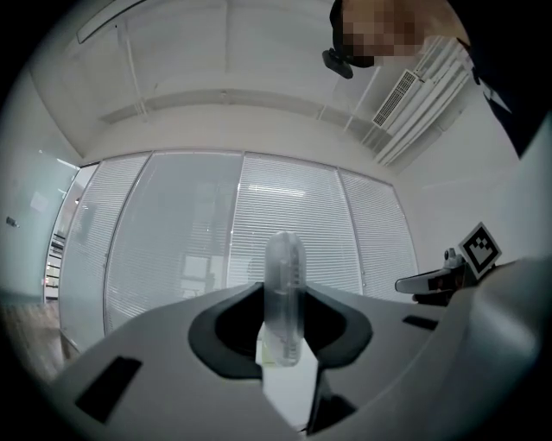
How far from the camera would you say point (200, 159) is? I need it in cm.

about 100.5 centimeters

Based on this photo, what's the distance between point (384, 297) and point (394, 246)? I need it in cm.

about 52.3 centimeters

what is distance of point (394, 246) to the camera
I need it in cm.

about 104.1 centimeters

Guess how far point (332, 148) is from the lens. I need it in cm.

about 137.1 centimeters

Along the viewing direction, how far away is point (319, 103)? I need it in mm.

about 1346 millimeters

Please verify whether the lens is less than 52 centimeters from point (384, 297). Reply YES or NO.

NO

